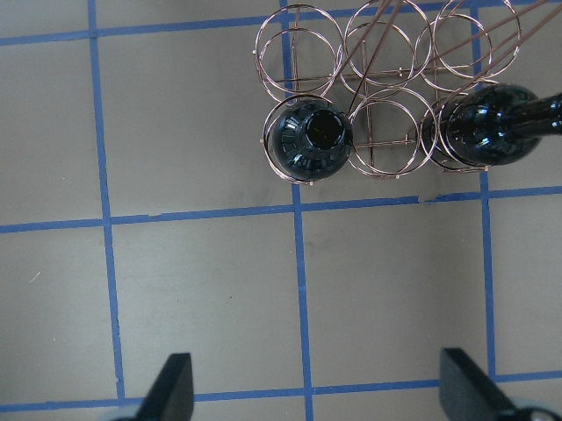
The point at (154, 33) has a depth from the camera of 51.3 cm.
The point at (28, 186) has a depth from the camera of 52.3 cm.
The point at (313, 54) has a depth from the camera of 51.2 cm.
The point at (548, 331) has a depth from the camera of 52.2 cm.
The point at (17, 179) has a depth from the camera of 52.2 cm.
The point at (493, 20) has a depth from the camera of 51.0 cm.
